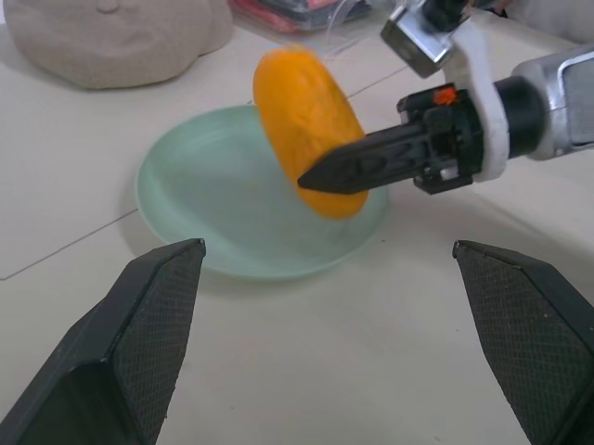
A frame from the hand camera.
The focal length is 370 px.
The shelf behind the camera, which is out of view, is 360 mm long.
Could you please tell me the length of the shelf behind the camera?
The shelf behind the camera is 360 mm long.

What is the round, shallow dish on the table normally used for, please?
Serving or holding food

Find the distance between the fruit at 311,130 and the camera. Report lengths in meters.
0.201 m from the camera.

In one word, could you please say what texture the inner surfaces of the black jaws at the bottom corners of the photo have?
Ridged

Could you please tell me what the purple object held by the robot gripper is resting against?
The object held by the gripper is actually orange, not purple, and it is held over the plate.

